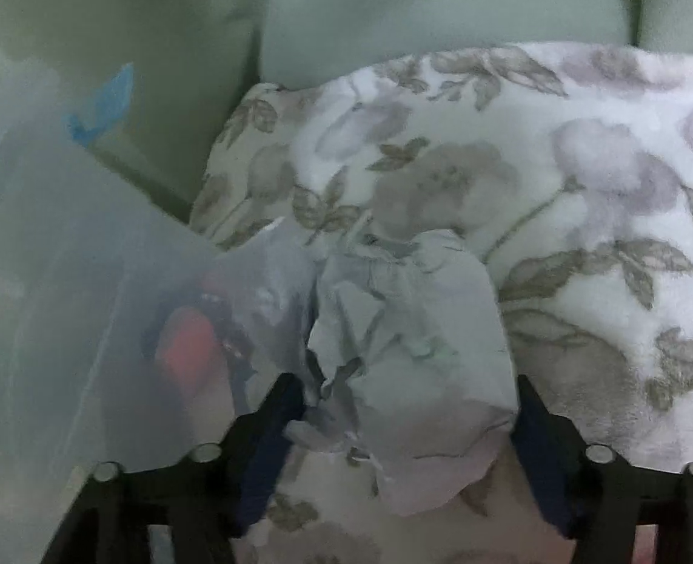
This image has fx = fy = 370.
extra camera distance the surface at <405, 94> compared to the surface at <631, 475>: 14.5 cm
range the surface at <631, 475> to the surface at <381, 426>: 6.6 cm
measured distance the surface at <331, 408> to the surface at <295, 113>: 22.9 cm
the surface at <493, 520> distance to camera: 10.2 cm
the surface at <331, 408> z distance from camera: 10.8 cm
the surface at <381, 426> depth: 9.6 cm
